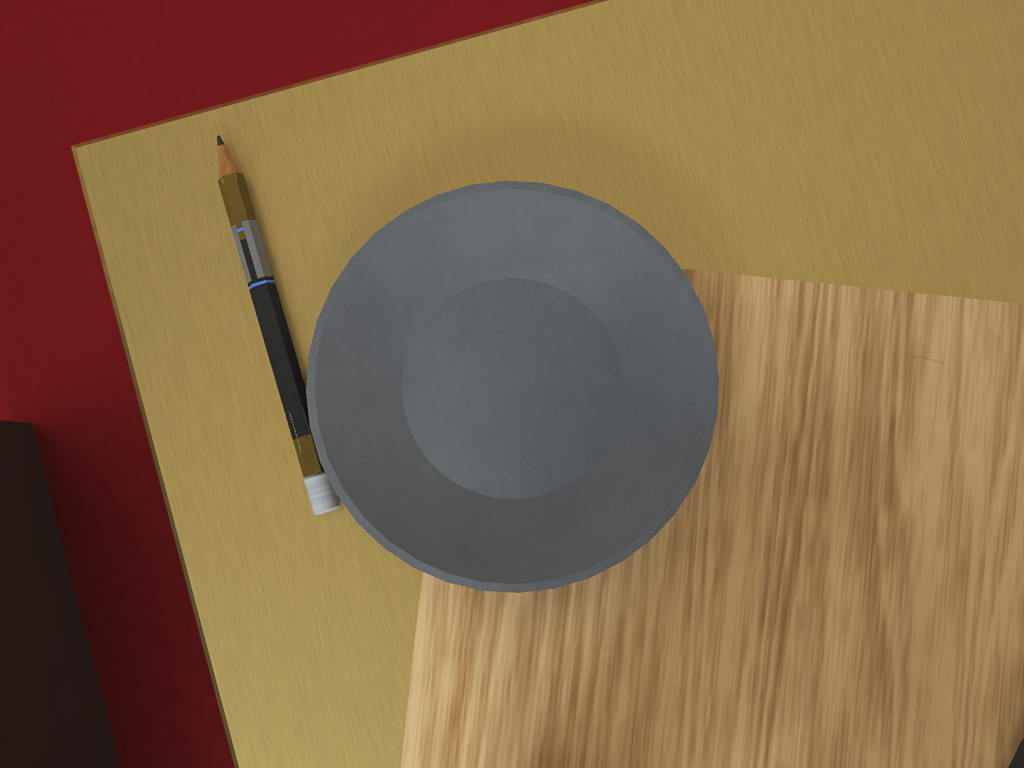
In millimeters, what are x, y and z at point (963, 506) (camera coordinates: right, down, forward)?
(165, 45, 482)

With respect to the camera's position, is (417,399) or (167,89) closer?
(417,399)

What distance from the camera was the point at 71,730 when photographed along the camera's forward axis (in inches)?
46.88

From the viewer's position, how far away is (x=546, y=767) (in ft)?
1.565

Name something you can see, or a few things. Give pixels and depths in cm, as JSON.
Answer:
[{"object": "plate", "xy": [512, 386], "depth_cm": 48.1}]

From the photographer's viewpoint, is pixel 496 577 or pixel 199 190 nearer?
pixel 496 577

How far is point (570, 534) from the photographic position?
0.468 metres

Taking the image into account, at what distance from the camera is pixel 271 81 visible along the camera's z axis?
1.328 m

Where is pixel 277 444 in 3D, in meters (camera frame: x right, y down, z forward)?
(-0.086, 0.022, 0.485)

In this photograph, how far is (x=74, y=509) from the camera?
1.302m

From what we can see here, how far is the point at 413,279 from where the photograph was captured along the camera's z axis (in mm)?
477

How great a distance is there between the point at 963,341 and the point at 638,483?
0.435 feet

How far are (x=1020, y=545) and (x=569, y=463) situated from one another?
16.7cm

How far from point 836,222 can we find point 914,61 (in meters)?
0.068

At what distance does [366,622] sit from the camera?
1.577 ft

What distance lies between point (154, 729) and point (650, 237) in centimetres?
99.4

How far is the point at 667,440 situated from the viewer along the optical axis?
18.45 inches

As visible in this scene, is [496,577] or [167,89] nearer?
[496,577]
